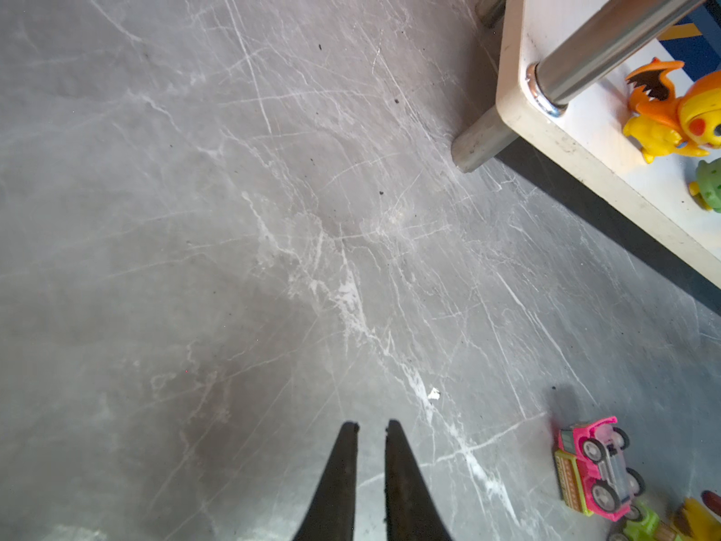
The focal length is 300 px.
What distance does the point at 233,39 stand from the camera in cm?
16.3

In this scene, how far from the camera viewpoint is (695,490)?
247 millimetres

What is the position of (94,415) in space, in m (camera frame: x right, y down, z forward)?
(-0.093, 0.047, 0.110)

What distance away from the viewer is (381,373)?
15.6 cm

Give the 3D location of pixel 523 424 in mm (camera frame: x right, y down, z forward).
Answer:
(102, 90, 187)

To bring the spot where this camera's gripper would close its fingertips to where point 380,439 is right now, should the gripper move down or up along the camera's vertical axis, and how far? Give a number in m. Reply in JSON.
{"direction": "down", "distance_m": 0.028}

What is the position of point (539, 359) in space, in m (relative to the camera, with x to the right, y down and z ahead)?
(0.124, 0.057, 0.206)

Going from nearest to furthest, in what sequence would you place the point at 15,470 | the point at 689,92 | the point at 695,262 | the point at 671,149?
the point at 15,470 < the point at 689,92 < the point at 671,149 < the point at 695,262

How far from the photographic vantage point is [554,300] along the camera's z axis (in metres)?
0.225

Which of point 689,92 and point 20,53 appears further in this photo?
point 689,92

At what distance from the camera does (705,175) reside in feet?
0.674

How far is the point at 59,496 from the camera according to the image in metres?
0.103

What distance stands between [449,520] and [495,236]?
0.162m

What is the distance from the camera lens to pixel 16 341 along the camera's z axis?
107 mm

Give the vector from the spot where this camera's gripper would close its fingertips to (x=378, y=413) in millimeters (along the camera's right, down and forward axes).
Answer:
(6, 17, 56)

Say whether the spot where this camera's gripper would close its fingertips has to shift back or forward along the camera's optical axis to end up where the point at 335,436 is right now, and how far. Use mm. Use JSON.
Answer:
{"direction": "forward", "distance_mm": 46}

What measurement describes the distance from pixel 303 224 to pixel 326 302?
3.9 cm

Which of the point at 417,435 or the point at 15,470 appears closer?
the point at 15,470

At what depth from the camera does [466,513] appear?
159 millimetres

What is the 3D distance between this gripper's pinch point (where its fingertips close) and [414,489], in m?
0.030

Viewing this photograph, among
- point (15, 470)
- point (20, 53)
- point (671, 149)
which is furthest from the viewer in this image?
point (671, 149)

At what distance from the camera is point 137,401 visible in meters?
0.116

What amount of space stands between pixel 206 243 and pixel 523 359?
7.84 inches

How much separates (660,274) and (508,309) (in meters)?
0.238

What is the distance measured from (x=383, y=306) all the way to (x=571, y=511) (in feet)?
0.570

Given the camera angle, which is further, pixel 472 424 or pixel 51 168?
pixel 472 424

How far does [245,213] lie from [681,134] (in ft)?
0.797
